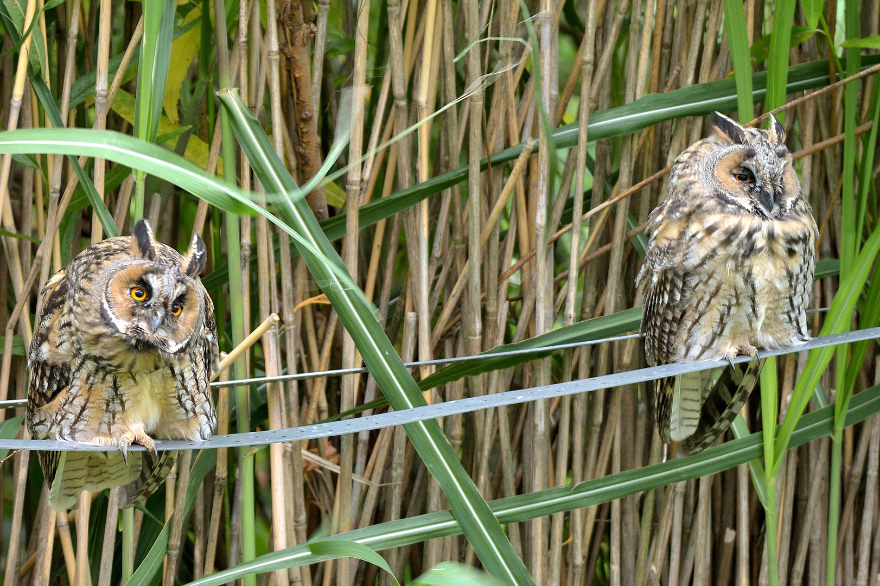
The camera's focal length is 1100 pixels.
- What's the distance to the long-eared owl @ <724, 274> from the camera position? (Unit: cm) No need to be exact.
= 106
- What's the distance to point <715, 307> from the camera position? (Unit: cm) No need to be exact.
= 107
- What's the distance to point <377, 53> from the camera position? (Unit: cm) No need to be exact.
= 116
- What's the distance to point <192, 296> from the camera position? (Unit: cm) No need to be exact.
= 95
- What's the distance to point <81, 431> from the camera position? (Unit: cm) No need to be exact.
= 100
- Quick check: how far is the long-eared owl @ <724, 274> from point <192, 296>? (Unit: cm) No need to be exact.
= 50
